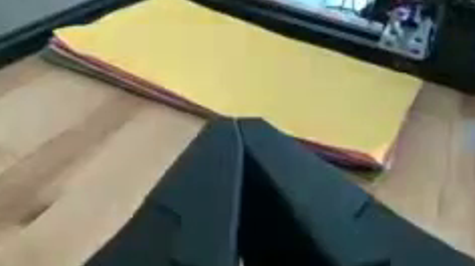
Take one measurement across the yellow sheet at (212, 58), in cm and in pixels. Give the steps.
Real size ≈ 31.1 cm
Endpoints: (100, 19), (402, 126)
Size in pixels = sqrt((402 - 100)^2 + (126 - 19)^2) = 320 px
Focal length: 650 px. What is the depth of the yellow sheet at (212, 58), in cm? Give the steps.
Depth = focal length * real size / size in pixels = 650 * 31.1 / 320 = 63.2 cm
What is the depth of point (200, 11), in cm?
76.1
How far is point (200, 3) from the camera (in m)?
0.82
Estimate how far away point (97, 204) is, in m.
0.39
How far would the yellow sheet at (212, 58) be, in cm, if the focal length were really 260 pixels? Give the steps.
Depth = focal length * real size / size in pixels = 260 * 31.1 / 320 = 25.3 cm
